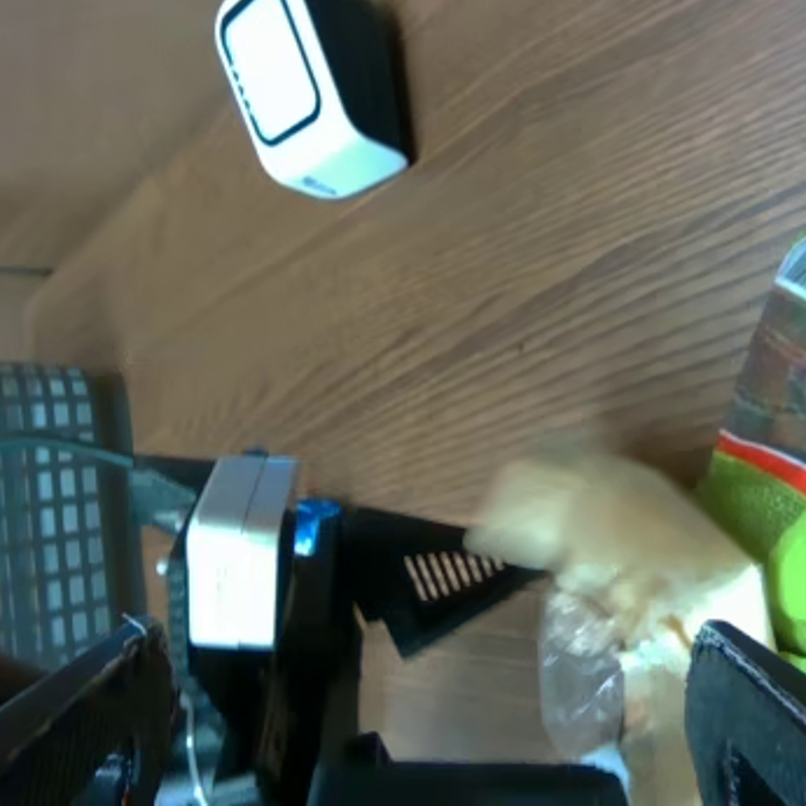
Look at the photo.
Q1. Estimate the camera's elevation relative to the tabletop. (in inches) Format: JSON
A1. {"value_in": 12.8}

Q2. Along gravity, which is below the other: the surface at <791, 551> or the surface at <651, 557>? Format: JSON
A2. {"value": "surface at <791, 551>"}

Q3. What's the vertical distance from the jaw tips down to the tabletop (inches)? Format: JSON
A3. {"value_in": 10.3}

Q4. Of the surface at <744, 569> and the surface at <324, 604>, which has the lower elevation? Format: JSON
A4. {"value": "surface at <744, 569>"}

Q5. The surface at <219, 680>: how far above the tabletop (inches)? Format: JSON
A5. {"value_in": 8.7}

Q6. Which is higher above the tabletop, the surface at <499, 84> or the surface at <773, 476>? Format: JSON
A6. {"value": "surface at <773, 476>"}

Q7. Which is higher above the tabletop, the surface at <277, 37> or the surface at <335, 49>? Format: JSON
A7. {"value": "surface at <277, 37>"}

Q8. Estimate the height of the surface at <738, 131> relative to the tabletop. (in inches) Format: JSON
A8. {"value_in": 0.0}

